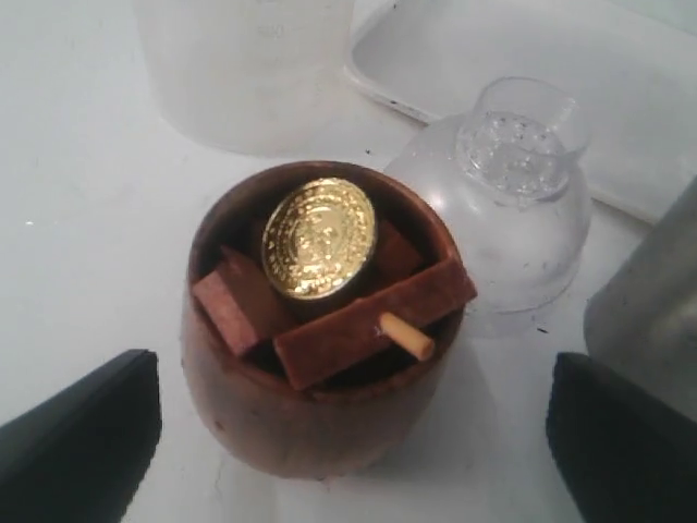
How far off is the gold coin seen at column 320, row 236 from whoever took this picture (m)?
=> 0.123 metres
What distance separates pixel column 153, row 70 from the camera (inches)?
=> 9.2 inches
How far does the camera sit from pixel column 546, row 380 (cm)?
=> 20.3 centimetres
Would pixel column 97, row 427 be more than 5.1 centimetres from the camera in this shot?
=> yes
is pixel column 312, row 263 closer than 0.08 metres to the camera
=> no
